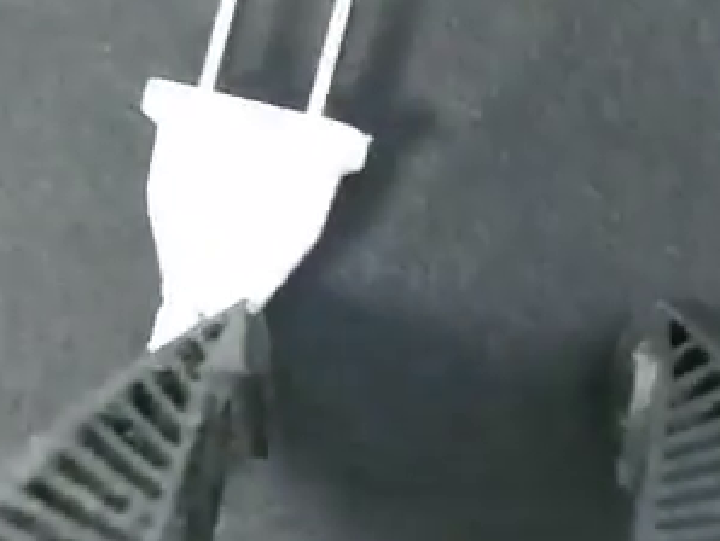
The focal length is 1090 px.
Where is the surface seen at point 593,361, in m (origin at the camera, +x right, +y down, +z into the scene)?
(0.031, 0.012, 0.145)

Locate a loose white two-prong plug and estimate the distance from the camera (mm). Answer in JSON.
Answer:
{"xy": [245, 175], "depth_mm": 134}

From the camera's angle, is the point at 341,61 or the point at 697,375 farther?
the point at 341,61

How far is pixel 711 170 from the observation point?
0.472 ft

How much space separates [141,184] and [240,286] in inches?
0.79

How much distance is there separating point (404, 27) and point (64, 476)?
0.237ft

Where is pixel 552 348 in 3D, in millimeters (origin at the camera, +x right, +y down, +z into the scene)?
(25, 10, 146)

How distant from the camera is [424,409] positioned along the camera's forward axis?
0.147 metres

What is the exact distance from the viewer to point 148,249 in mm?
142

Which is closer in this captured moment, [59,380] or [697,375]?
[697,375]

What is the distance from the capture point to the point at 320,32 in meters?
0.142

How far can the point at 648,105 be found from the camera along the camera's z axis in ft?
0.474

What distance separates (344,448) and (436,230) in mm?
31

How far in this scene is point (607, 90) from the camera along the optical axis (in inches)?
5.70

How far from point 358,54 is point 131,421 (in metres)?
0.061

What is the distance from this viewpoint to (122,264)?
0.141 metres

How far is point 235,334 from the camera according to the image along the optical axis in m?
0.120
